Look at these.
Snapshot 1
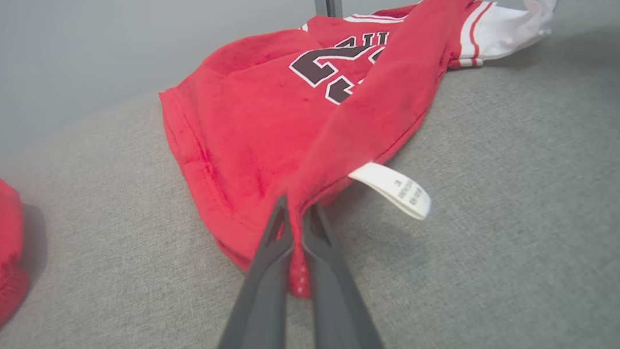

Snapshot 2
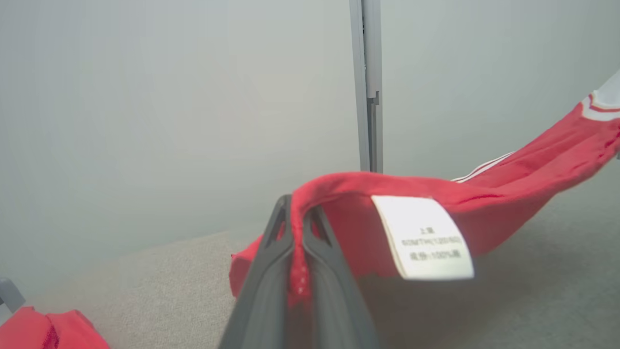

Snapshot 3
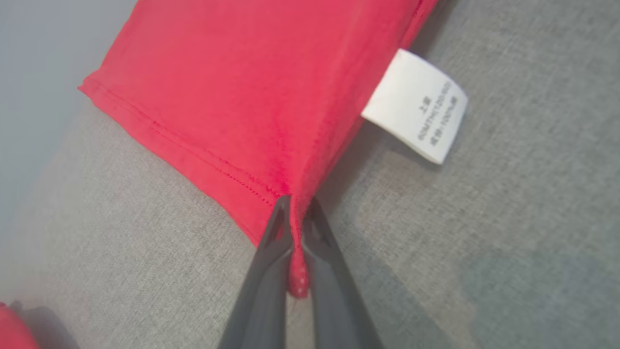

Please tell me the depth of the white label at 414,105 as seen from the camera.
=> 0.096 m.
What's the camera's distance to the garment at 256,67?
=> 0.156 m.
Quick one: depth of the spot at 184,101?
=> 0.177 m.
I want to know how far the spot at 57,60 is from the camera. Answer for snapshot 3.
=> 0.458 m.
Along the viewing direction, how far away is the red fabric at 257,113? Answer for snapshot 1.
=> 0.233 m.
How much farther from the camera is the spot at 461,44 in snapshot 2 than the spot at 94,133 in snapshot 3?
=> 0.489 m.
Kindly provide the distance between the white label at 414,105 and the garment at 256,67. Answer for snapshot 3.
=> 0.095 m.
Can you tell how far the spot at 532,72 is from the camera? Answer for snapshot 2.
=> 0.794 m.
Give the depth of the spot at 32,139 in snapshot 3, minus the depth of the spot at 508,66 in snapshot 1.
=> 0.227 m.
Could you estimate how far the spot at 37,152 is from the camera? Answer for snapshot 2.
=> 0.559 m.
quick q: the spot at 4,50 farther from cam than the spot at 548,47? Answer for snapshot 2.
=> No.
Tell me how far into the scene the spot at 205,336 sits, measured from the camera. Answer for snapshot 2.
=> 0.255 m.
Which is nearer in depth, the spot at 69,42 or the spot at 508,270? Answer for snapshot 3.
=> The spot at 508,270.
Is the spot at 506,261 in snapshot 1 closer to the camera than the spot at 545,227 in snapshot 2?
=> Yes.
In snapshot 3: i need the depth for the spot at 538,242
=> 0.088 m.
